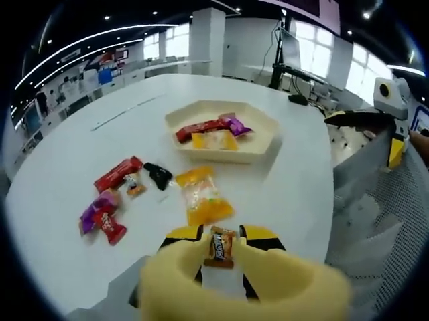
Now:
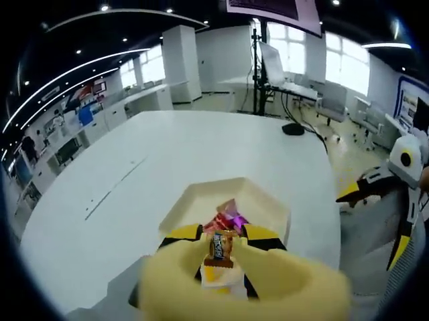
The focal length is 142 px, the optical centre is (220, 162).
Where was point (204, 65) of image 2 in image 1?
[229, 49]
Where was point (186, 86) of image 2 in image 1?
[208, 66]
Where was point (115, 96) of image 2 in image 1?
[136, 64]
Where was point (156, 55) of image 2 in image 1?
[183, 32]
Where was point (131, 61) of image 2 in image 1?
[157, 34]
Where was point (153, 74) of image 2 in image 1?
[176, 50]
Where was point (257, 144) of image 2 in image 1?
[263, 100]
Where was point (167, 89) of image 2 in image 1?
[188, 65]
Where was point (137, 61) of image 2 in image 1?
[163, 35]
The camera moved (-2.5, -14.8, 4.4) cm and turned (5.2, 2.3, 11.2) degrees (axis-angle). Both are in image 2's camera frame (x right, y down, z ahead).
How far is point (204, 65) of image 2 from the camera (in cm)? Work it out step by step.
In image 1: (229, 49)
Lens distortion: too large to triangulate
Depth ~ 393.9 cm
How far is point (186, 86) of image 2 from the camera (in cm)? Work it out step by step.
In image 1: (208, 66)
Lens distortion: too large to triangulate
Depth ~ 355.5 cm
